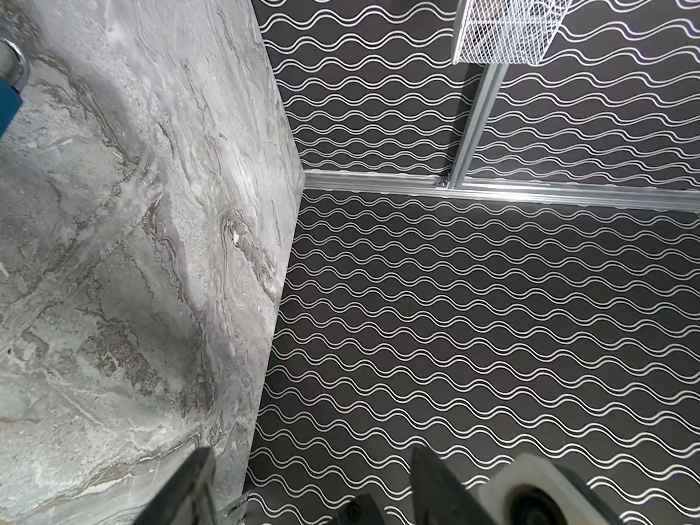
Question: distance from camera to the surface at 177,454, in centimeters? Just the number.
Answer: 41.2

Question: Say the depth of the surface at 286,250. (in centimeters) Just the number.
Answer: 78.1

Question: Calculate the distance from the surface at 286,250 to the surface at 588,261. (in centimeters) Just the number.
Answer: 68.3

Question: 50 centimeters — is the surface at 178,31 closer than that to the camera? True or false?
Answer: True.

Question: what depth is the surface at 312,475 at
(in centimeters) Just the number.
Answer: 69.1

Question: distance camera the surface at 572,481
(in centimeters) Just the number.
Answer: 13.4

